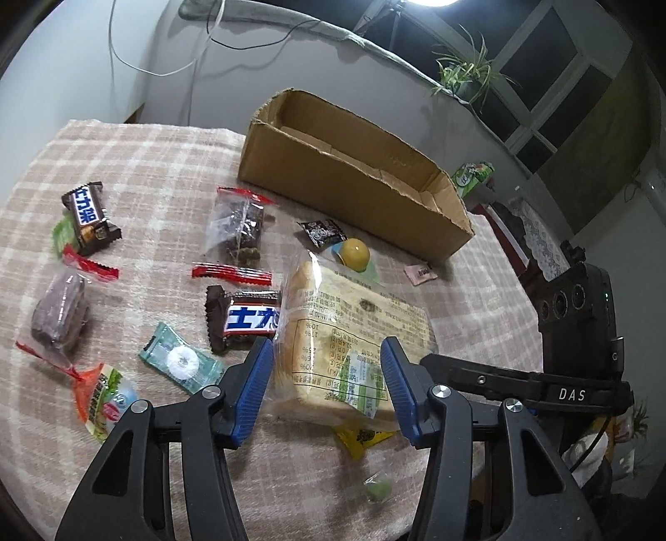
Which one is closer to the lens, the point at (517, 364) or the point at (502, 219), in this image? point at (517, 364)
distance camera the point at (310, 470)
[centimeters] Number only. 11.8
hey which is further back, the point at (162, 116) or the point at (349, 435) point at (162, 116)
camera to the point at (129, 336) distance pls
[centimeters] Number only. 11.3
